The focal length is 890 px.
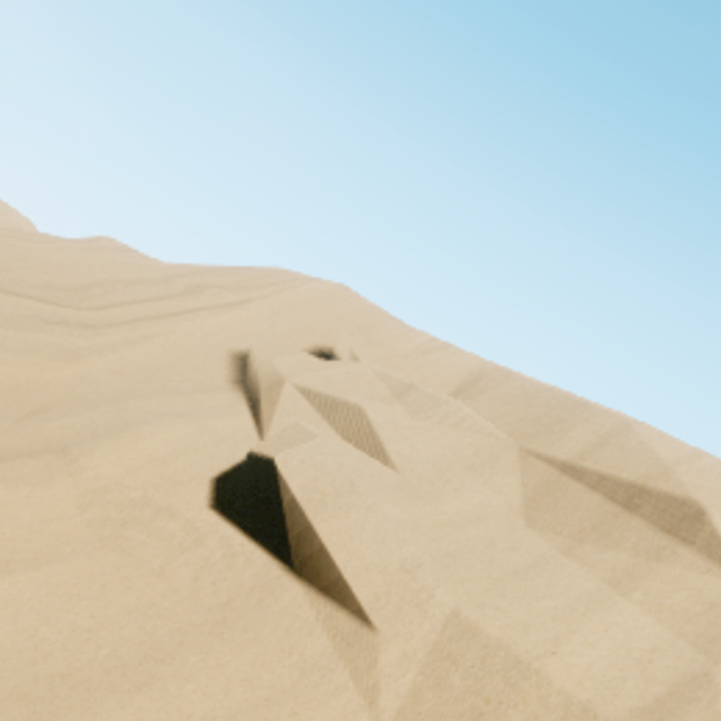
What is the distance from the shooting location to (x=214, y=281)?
7788 millimetres

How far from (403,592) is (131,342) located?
12.7ft

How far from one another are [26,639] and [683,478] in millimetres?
2676

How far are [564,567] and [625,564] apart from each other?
0.76 ft

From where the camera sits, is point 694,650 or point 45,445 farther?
point 45,445

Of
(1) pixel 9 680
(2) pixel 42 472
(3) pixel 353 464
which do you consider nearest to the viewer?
(1) pixel 9 680

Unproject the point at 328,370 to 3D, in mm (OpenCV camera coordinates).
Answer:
(-179, 89, 5270)

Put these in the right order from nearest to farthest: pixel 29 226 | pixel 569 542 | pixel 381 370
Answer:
pixel 569 542
pixel 381 370
pixel 29 226

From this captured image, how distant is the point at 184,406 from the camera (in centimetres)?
510

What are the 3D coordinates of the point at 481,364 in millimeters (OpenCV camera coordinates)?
(750, 57, 5455)

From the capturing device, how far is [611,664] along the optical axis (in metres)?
2.76

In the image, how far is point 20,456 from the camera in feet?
15.0

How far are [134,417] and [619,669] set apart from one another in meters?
3.03

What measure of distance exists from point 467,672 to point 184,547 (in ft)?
4.92

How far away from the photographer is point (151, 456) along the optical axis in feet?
14.7

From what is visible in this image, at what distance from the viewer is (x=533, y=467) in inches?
159

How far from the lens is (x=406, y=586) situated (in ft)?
10.7

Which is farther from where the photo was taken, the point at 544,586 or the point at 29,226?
the point at 29,226

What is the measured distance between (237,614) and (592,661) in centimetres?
143

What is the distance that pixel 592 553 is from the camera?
11.1 ft

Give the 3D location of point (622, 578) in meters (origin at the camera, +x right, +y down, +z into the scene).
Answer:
(0.98, 0.82, 3.19)

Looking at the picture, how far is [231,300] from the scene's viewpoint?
7.31m

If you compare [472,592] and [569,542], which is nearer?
[472,592]
